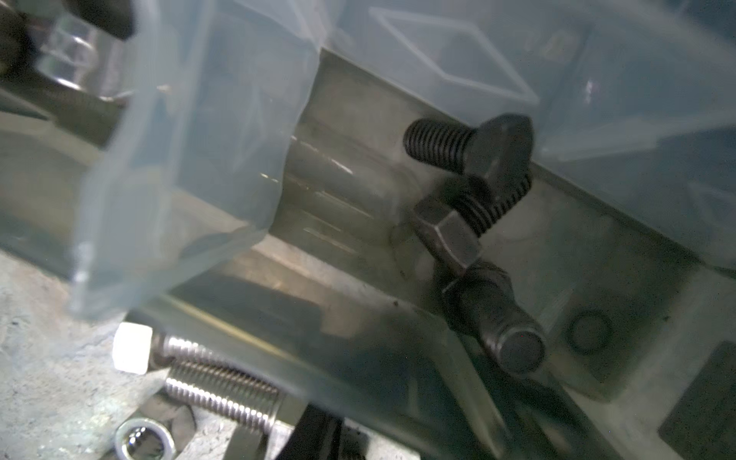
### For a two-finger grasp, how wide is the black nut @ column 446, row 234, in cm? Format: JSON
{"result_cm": 1.2}

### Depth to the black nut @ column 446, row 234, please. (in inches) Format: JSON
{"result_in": 2.6}

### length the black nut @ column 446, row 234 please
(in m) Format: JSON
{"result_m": 0.021}

